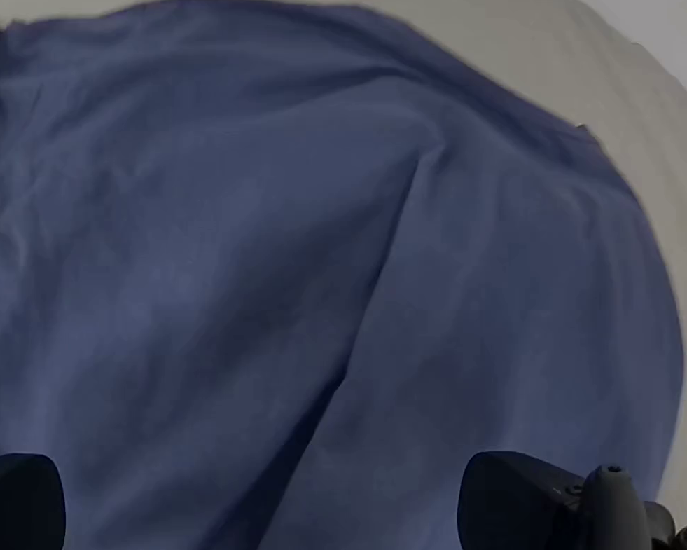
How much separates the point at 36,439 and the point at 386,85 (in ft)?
0.831

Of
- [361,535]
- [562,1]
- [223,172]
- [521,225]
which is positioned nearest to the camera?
[361,535]

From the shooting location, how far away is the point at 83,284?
127 mm

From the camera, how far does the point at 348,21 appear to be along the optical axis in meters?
0.255

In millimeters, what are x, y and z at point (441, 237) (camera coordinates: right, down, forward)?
(47, -17, 187)

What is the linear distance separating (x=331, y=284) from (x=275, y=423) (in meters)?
0.059

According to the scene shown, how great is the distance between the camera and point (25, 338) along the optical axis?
11.0 centimetres

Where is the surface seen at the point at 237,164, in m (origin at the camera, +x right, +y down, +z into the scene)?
(-0.048, -0.051, 0.172)

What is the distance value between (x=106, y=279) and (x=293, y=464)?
0.097 meters

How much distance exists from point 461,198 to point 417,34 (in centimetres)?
16.2

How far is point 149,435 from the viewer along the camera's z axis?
0.370 ft

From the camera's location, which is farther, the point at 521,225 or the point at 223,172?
the point at 521,225

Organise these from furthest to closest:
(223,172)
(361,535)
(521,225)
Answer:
(521,225) → (223,172) → (361,535)

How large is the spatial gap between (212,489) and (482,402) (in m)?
0.111

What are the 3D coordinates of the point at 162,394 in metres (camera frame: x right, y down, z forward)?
(-0.060, 0.042, 0.121)

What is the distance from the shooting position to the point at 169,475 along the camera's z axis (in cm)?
10.9

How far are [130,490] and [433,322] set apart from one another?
0.131 m

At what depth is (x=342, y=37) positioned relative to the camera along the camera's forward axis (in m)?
0.242

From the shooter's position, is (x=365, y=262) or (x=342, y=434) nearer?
(x=342, y=434)

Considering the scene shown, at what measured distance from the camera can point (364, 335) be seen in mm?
155

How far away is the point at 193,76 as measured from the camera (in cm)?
18.9

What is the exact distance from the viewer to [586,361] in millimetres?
184

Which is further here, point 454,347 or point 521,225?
point 521,225
